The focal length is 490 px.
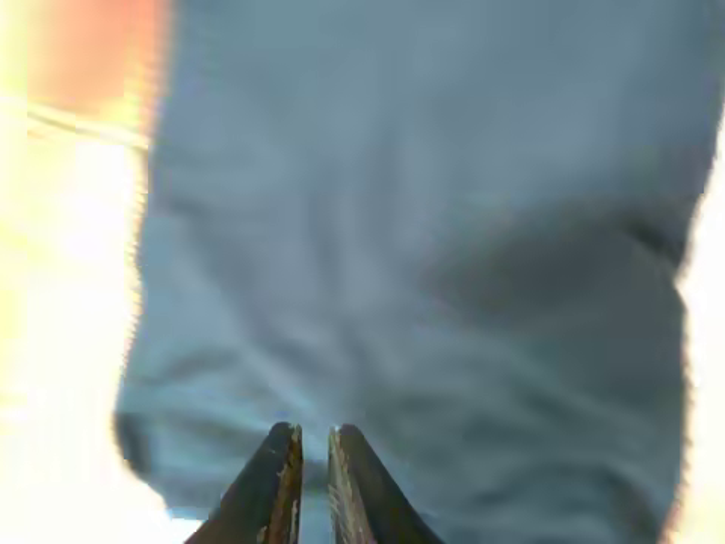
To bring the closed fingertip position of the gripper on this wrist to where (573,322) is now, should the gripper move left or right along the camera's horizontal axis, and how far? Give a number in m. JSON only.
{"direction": "right", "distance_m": 0.074}

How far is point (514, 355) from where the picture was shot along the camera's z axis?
162mm

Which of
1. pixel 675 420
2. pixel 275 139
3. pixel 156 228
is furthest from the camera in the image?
pixel 156 228

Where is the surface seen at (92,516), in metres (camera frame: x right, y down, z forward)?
(-0.146, 0.132, 0.251)

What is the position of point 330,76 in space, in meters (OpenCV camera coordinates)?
(-0.014, -0.079, 0.198)

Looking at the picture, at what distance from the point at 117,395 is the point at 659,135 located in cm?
25.6

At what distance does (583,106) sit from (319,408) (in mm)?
138

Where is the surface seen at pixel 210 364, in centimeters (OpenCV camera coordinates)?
(-6.5, 4.0, 20.4)

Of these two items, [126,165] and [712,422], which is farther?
[126,165]

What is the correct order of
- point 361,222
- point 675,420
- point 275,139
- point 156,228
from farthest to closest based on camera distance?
point 156,228 → point 275,139 → point 361,222 → point 675,420

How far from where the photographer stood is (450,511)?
0.169m

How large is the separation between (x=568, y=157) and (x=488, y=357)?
0.068 meters

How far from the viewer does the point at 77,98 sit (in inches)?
10.02

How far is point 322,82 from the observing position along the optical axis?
0.199 metres

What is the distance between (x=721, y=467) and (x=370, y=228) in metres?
0.127

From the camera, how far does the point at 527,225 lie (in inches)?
6.40

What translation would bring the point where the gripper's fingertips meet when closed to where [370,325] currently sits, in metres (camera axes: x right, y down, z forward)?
(0.013, -0.015, 0.087)

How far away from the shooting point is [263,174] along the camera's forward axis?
208 mm

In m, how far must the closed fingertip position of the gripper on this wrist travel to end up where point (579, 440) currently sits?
0.098

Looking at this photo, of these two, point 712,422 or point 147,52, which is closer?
point 712,422

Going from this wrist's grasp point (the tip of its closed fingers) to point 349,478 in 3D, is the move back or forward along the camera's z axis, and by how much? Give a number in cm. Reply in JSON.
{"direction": "back", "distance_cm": 2.5}

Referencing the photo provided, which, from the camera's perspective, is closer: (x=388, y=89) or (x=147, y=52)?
(x=388, y=89)

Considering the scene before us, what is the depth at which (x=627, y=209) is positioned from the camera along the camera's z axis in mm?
155

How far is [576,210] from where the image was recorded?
0.158 meters

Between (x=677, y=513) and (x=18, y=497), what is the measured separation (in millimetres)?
330

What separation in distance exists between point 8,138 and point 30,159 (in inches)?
1.12

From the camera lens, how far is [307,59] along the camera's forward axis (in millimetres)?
202
